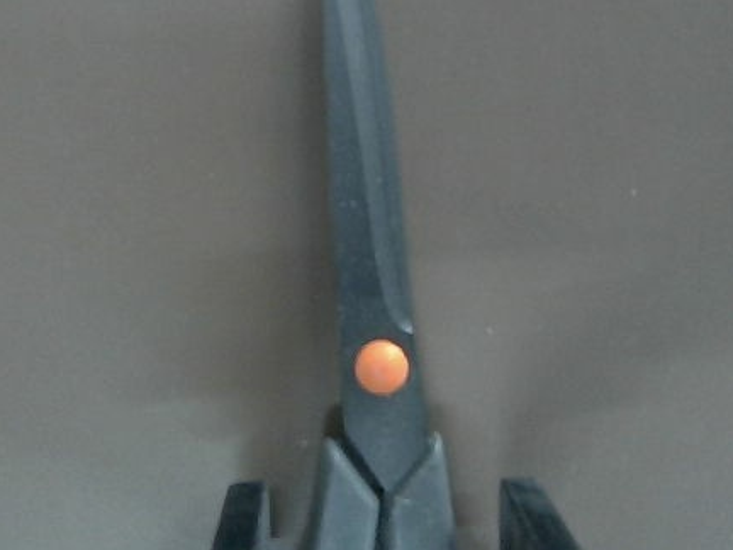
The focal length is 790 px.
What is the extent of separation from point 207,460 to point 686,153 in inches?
4.35

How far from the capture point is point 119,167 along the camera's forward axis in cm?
14.3

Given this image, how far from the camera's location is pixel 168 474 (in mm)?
155

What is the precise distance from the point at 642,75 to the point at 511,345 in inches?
2.25

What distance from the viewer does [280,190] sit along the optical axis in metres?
0.15

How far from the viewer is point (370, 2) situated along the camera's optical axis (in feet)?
0.47

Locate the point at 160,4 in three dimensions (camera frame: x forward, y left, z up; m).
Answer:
(0.138, 0.037, 0.049)

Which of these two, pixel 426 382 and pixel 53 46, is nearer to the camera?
pixel 53 46

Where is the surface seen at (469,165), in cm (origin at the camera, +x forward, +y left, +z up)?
(15.0, -1.9, 2.1)

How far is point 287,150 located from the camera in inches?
5.73

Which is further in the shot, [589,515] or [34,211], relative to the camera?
[589,515]

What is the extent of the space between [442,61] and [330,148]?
26mm

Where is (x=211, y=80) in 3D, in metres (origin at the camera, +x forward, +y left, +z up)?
(0.142, 0.028, 0.036)

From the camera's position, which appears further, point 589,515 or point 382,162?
point 589,515

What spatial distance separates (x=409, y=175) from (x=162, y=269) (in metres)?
0.05

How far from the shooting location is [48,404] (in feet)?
0.49

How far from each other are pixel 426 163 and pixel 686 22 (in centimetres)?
5.5

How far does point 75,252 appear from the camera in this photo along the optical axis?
0.14 metres

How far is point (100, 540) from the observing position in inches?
6.15

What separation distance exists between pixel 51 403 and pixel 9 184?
0.04 m

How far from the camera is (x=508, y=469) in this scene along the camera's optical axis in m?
0.16
